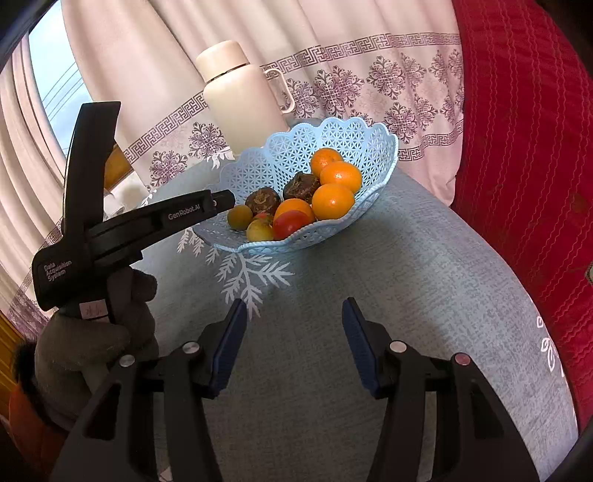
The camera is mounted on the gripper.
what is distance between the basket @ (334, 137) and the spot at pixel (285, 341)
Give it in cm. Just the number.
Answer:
23.9
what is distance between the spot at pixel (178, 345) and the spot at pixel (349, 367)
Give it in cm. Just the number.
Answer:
14.9
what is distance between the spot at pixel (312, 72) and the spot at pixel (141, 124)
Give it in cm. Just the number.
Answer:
50.2
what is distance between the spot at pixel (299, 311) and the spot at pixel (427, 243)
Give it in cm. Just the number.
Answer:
10.6
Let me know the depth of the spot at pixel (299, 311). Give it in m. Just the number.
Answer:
0.156
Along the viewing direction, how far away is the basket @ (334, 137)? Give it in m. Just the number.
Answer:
0.262
